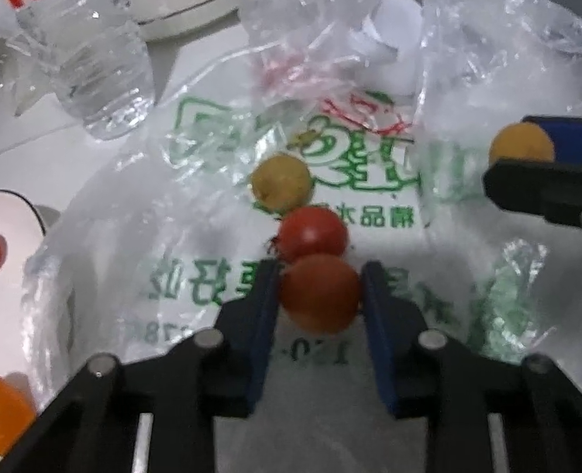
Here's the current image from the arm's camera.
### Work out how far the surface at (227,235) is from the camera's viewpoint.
166 millimetres.

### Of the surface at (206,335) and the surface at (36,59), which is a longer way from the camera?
The surface at (36,59).

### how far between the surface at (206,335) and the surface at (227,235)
86 millimetres.

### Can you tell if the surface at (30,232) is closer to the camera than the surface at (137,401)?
No.

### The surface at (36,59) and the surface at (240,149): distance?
148 millimetres.

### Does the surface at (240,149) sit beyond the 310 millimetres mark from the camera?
No.

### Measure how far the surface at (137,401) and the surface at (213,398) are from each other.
18 millimetres.

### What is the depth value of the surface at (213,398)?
72 millimetres.

